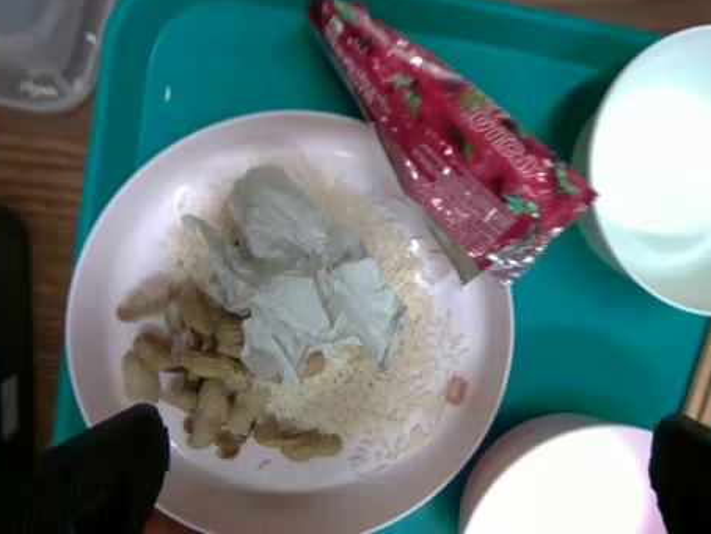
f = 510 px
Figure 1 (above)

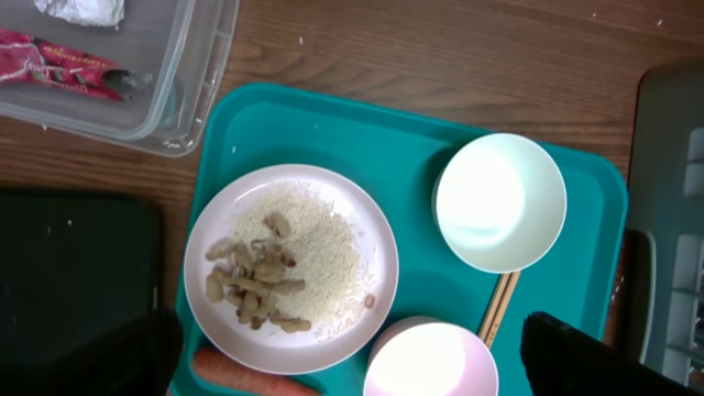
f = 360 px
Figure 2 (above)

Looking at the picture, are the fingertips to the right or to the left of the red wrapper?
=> right
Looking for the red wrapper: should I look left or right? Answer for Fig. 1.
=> right
